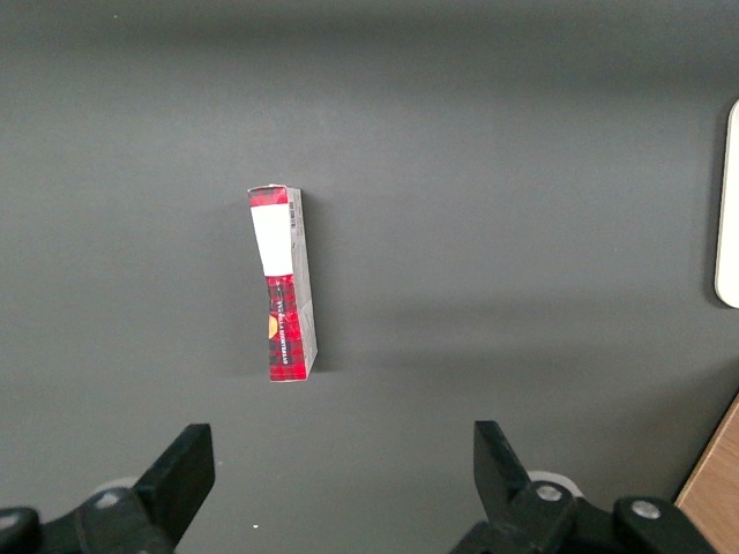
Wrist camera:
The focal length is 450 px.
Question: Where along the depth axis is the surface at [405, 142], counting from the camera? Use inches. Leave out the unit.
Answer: 19.7

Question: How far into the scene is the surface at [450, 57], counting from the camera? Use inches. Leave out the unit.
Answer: 19.1

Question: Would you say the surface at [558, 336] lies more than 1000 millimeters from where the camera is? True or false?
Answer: false

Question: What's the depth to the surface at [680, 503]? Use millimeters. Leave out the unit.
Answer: 609

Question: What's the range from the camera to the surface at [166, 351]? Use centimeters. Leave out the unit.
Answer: 54.7

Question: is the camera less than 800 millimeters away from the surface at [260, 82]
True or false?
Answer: true

